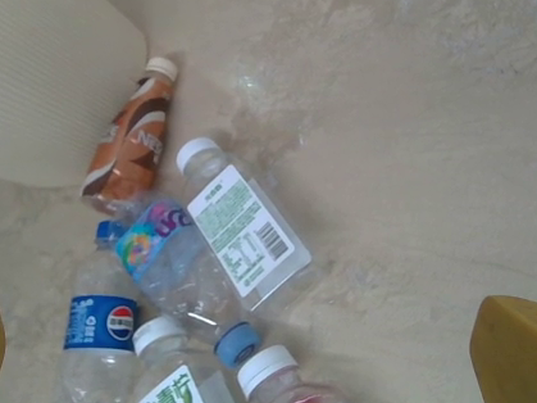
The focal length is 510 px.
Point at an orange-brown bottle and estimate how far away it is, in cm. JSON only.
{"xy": [128, 152], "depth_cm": 46.5}
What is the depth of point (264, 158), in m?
0.439
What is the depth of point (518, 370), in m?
0.080
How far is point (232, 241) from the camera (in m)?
0.376
